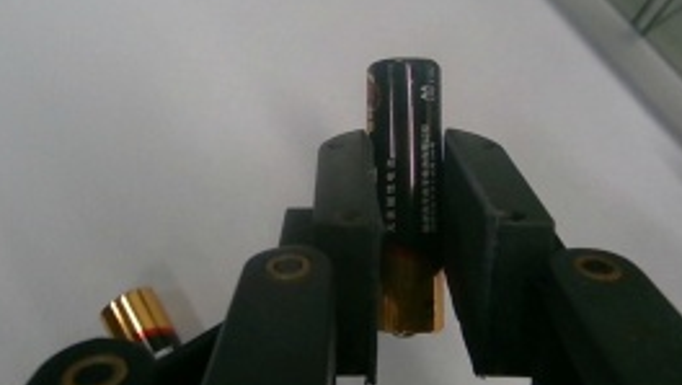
<question>How distant is pixel [164, 254] from pixel [342, 208]? In metres, please.</question>
<answer>0.093 m</answer>
<question>For this image, determine the depth of pixel [569, 99]. In metres, please.</question>
<answer>0.156 m</answer>
<question>What depth does the camera see pixel [342, 208] at? In metres, please.</question>
<answer>0.081 m</answer>
<question>Determine whether pixel [197, 94] is positioned at a distance of less than 0.1 m from the camera. Reply YES or NO.</question>
<answer>NO</answer>
